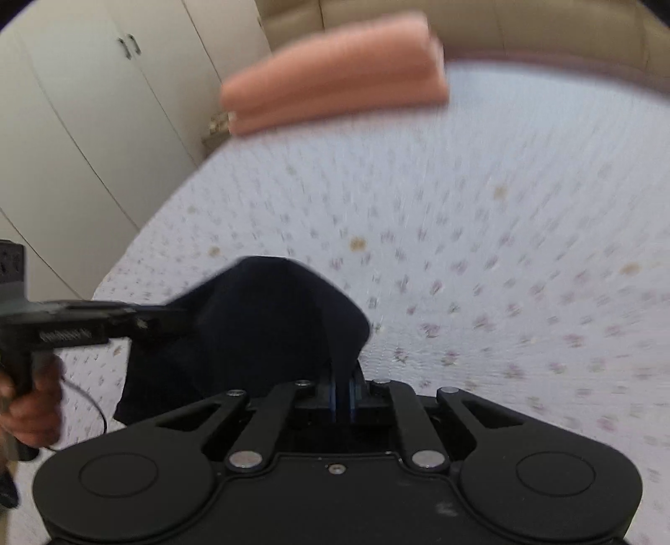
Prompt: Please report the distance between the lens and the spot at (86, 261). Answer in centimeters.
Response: 93.2 cm

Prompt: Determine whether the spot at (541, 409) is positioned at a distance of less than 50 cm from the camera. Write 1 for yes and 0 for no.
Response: 1

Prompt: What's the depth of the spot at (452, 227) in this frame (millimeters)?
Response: 337 mm

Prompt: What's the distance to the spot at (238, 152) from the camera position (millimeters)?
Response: 702 mm

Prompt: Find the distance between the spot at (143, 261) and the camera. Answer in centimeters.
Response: 52.4 cm

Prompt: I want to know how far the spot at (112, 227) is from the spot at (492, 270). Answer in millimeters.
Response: 1350 mm

